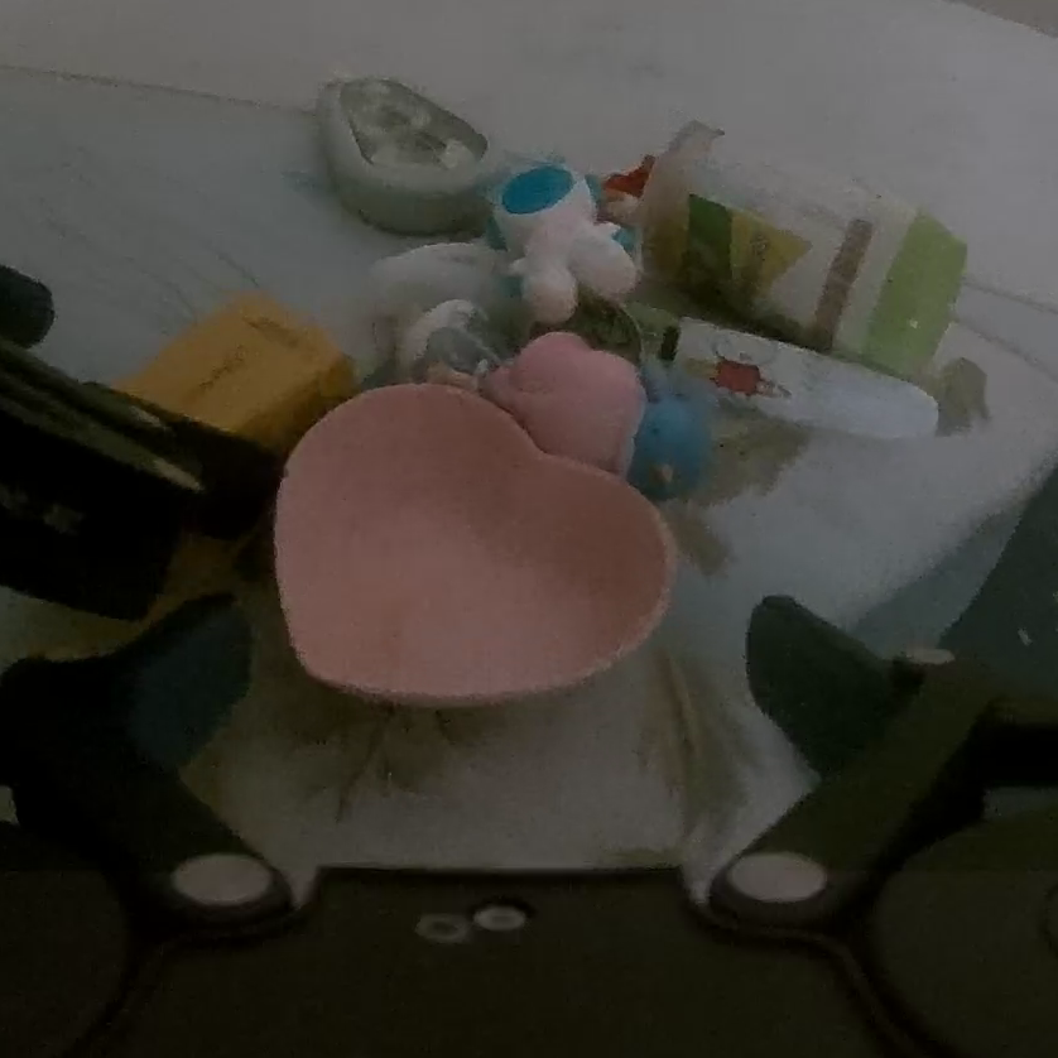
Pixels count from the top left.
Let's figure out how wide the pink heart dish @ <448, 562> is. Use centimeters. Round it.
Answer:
7 centimeters.
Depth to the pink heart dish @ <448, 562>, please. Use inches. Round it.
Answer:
6 inches.
